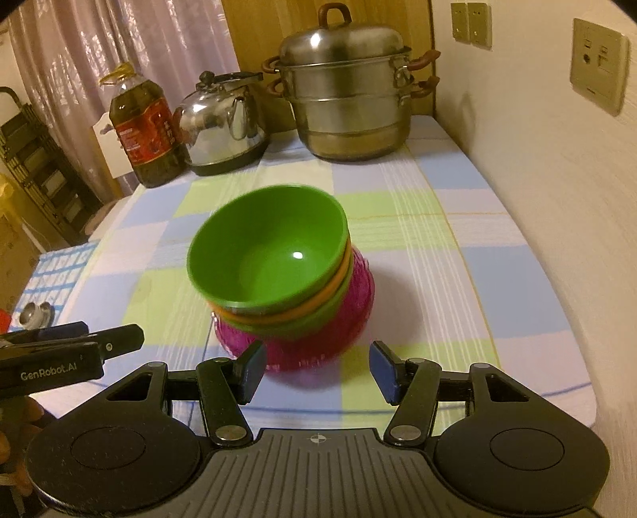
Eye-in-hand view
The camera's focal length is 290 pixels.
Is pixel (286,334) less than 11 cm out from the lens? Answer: No.
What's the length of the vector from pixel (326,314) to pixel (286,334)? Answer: Close to 3.9 cm.
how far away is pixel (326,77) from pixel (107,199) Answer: Just about 230.2 cm.
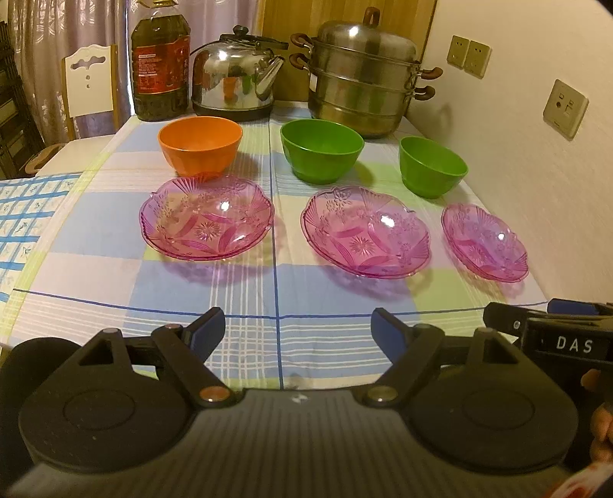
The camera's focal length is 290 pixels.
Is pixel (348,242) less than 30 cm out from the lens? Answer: No.
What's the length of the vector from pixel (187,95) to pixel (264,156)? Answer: Close to 34.0 cm.
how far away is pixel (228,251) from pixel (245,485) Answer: Just about 34.2 cm.
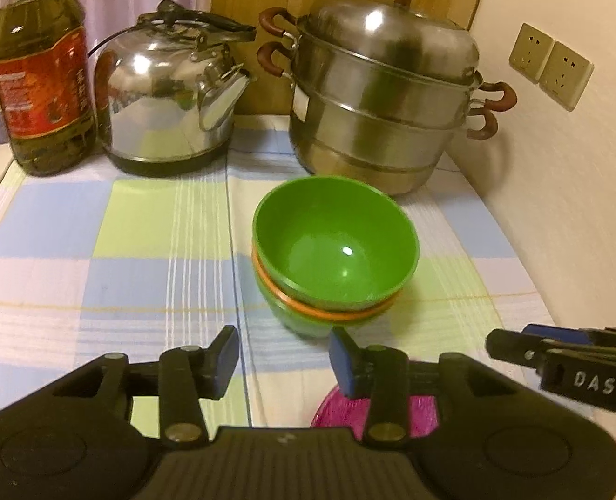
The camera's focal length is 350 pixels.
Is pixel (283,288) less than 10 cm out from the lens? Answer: No.
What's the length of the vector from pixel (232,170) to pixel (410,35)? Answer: Close to 32.5 cm.
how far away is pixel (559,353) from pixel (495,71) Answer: Just about 60.9 cm.
